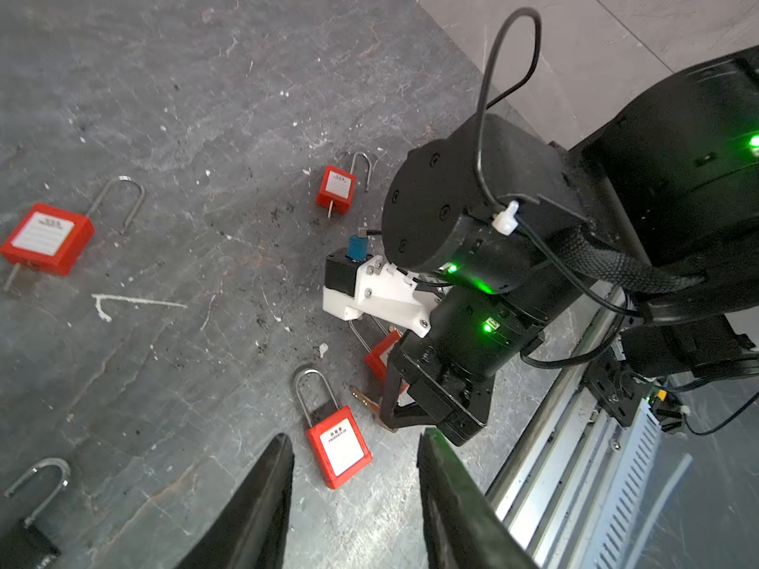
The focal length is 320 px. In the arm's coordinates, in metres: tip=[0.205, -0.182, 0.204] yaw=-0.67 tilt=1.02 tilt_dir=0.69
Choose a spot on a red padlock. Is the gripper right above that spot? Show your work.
Red padlock: pixel (45, 243)
Going straight down, the gripper lands at: (274, 463)
Gap right in the image ≈ -0.193 m
Gap up in the image ≈ 0.138 m
Image right, in the arm's axes = (cos(yaw), sin(yaw)) = (cos(-0.67), sin(-0.67)) = (0.784, -0.621)
Image up, in the arm's axes = (-sin(yaw), cos(yaw)) = (0.621, 0.784)
Move = gap right · image right + gap up · image up = -0.193 · (0.784, -0.621) + 0.138 · (0.621, 0.784) = (-0.066, 0.228) m
Target = tip + move = (0.205, -0.182) + (-0.066, 0.228) = (0.139, 0.046) m
Length of the move = √((-0.066)² + 0.228²) = 0.237 m
Lined up (within 0.02 m)? 0.237 ≥ 0.02, so no
